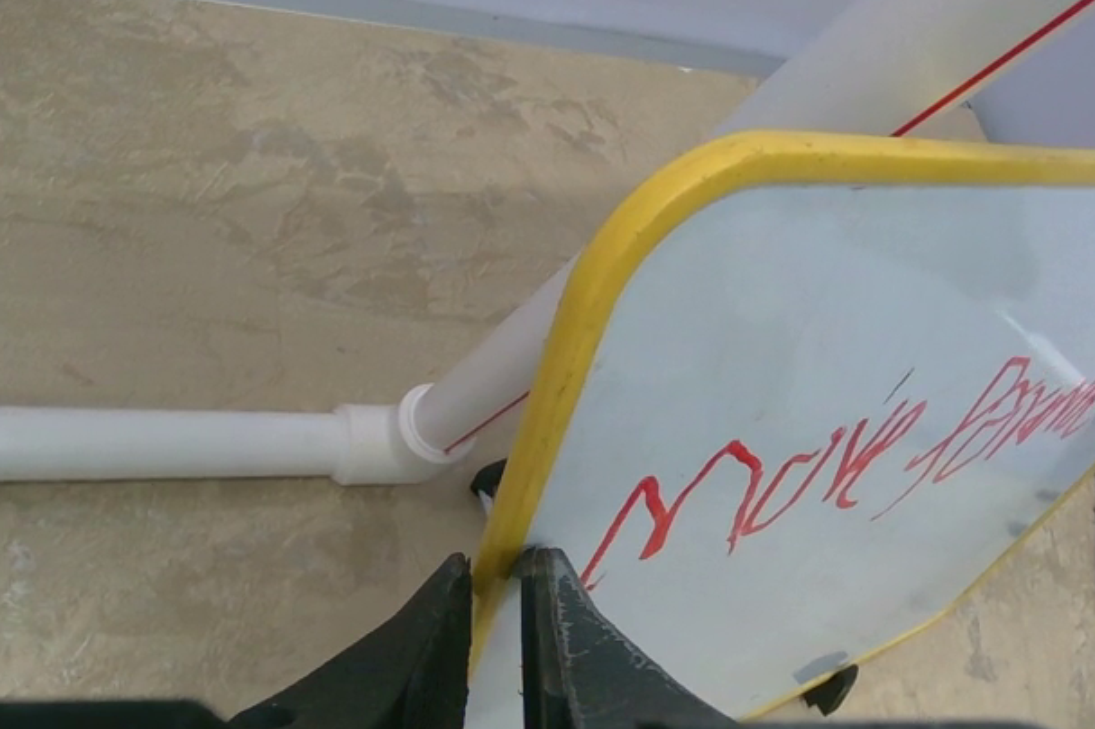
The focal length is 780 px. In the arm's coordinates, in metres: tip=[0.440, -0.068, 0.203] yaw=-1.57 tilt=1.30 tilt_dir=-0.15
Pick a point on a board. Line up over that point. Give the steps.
Board: pixel (864, 320)
Where the gripper would land: (508, 561)
Gap right in the image ≈ 0.056 m
Gap up in the image ≈ 0.045 m
Image right, in the arm's axes = (cos(yaw), sin(yaw)) = (cos(-1.57), sin(-1.57)) = (0.001, -1.000)
Image up, in the arm's axes = (-sin(yaw), cos(yaw)) = (1.000, 0.001)
Move = gap right × image right + gap up × image up = 0.056 × (0.001, -1.000) + 0.045 × (1.000, 0.001) = (0.045, -0.056) m
Goal = tip + move = (0.440, -0.068) + (0.045, -0.056) = (0.485, -0.124) m
Distance to move = √(0.045² + (-0.056)²) = 0.072 m
Already lined up (within 0.02 m)? 0.072 ≥ 0.02, so no
